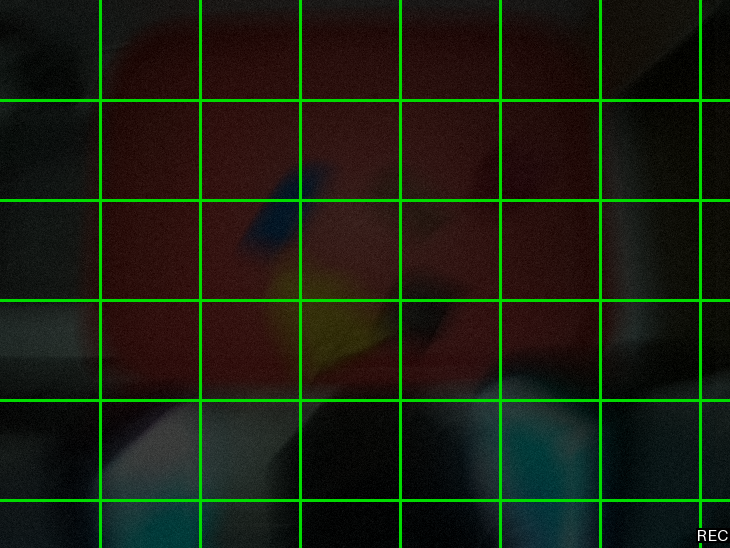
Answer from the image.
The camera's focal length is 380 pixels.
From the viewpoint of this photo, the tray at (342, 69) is 331 mm away.
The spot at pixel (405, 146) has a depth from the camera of 324 mm.
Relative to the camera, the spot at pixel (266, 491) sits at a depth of 305 mm.
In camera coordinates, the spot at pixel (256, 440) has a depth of 309 mm.
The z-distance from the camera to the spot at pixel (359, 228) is 317 mm.
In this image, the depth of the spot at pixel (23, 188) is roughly 327 mm.
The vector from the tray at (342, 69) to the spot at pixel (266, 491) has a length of 370 mm.
